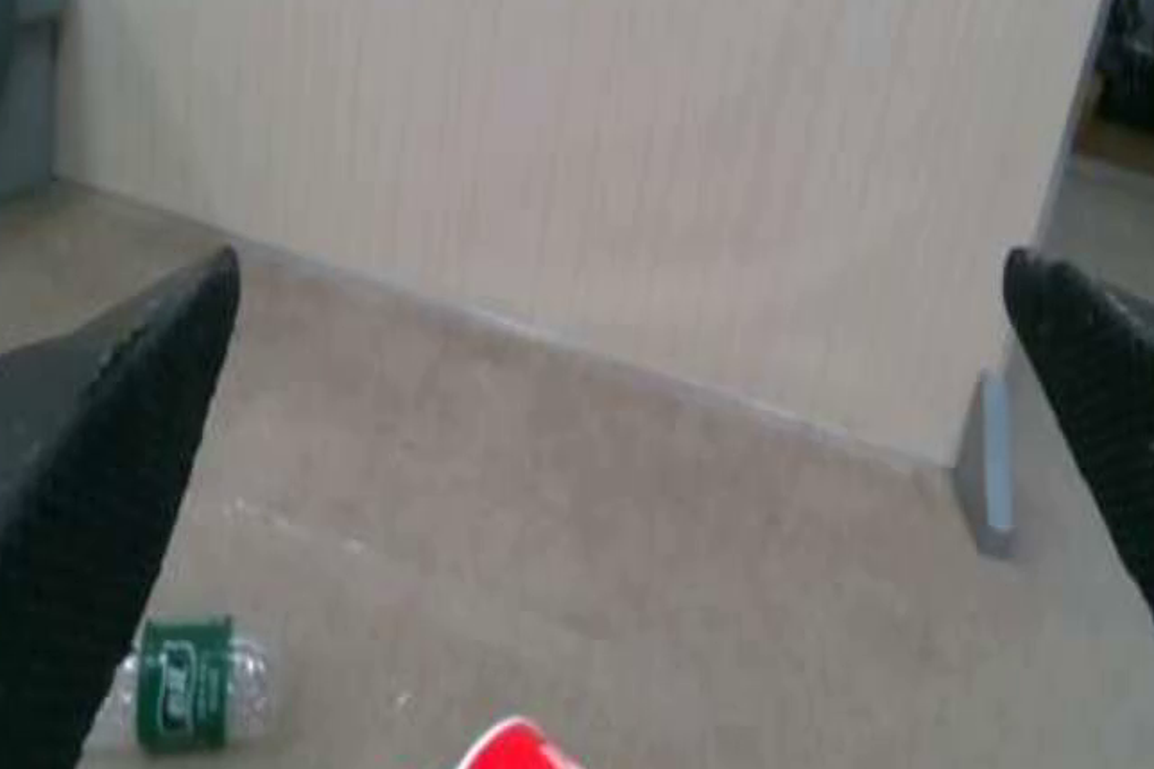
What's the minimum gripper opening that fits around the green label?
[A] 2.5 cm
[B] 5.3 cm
[B] 5.3 cm

